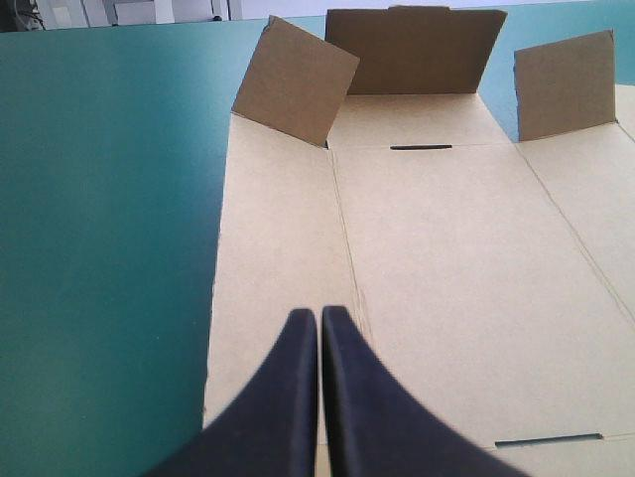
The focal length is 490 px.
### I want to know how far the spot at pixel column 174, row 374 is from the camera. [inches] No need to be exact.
Around 12 in

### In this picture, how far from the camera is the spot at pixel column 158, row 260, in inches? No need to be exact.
Around 14 in

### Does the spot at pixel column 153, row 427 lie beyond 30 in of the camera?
No

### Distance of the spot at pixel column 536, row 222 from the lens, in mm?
Around 403 mm

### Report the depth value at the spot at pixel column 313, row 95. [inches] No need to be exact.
Around 17 in

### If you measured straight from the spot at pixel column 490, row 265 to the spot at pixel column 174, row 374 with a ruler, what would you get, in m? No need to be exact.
Around 0.23 m

